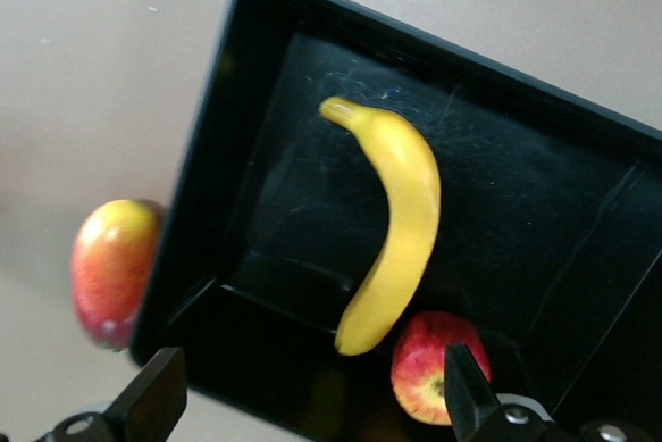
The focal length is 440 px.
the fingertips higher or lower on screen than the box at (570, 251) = lower
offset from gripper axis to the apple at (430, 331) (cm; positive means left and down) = -6.9, 4.7
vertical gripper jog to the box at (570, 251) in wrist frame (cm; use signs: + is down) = -0.3
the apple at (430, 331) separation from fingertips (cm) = 15.8
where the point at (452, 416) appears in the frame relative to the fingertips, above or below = below
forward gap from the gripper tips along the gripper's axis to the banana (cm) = 12.4
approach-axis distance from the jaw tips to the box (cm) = 15.6
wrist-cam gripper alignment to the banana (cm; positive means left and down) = -4.4, -7.5
